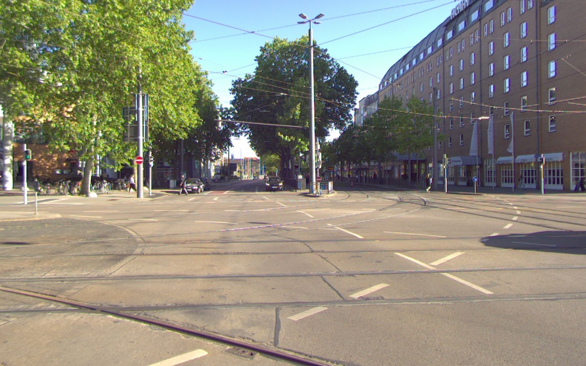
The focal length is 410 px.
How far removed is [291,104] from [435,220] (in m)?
34.1

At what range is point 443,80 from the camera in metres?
69.0

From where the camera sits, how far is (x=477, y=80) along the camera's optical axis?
58.5m

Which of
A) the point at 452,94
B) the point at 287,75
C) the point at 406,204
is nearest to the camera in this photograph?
the point at 406,204

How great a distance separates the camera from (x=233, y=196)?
1847cm

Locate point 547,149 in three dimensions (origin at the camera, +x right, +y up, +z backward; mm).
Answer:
(26506, 3436, -44670)

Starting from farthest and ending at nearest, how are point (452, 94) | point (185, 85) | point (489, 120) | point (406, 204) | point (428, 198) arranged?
1. point (452, 94)
2. point (489, 120)
3. point (185, 85)
4. point (428, 198)
5. point (406, 204)

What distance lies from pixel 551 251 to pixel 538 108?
150ft

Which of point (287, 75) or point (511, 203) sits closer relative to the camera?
point (511, 203)

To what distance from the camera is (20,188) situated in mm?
23719

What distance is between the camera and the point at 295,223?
10097mm

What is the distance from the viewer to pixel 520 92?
164 feet

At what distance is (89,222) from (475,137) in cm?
5871

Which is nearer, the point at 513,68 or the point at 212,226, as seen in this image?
the point at 212,226

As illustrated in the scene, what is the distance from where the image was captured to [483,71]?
57.0 metres

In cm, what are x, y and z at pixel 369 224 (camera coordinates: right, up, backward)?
(190, -99, -1043)

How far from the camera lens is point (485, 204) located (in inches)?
640

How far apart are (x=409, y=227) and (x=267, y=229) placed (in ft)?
11.2

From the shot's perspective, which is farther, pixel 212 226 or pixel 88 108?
pixel 88 108

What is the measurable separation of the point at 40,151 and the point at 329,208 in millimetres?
66639

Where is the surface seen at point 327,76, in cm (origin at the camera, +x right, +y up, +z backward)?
(459, 1373, -5444)

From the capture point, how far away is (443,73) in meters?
69.2

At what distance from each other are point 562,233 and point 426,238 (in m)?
3.27
